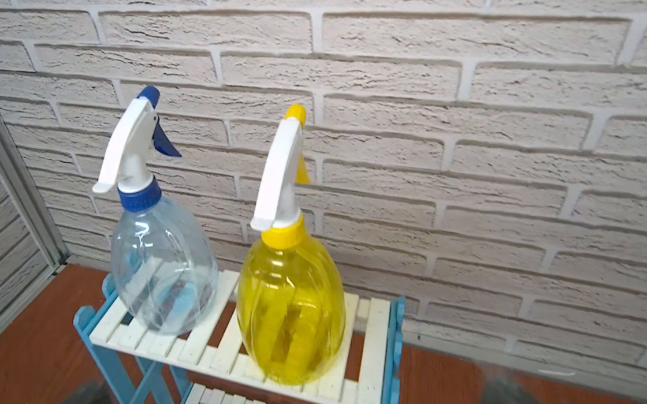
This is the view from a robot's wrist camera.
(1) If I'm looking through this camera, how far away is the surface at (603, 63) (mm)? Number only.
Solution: 397
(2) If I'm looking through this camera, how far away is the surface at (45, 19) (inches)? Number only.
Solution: 20.5
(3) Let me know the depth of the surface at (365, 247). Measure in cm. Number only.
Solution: 61.6
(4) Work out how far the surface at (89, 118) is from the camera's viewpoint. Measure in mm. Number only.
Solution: 602
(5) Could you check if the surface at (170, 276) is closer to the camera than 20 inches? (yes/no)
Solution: yes
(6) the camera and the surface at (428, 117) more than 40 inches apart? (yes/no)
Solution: no
